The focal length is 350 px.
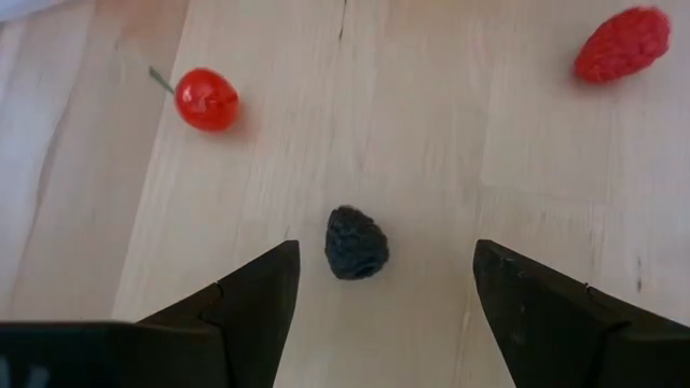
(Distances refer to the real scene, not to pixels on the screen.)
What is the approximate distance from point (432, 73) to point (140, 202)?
136 millimetres

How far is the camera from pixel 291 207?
0.14 metres

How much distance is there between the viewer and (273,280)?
0.291 ft

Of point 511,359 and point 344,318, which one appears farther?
point 344,318

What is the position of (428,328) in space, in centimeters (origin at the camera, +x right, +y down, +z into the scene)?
(3.0, 4.9, 13.2)

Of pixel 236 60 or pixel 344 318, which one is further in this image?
pixel 236 60

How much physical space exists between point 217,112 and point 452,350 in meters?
0.13

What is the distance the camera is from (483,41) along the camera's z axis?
14.7 centimetres

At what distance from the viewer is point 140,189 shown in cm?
14.9

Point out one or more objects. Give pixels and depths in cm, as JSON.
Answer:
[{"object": "stem", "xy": [161, 80], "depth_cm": 15.6}, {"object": "small black berry", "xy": [356, 241], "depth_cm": 12.1}, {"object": "red strawberry", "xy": [621, 45], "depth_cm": 12.5}]

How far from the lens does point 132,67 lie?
0.520ft

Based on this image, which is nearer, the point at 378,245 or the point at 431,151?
the point at 378,245

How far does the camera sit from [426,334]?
0.13 meters

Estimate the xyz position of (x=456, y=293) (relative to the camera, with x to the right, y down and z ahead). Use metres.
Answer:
(0.041, 0.037, 0.133)

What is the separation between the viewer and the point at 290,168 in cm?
14.5

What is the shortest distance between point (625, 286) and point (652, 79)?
0.08 metres

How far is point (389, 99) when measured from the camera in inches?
5.78

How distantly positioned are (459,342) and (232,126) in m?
0.13
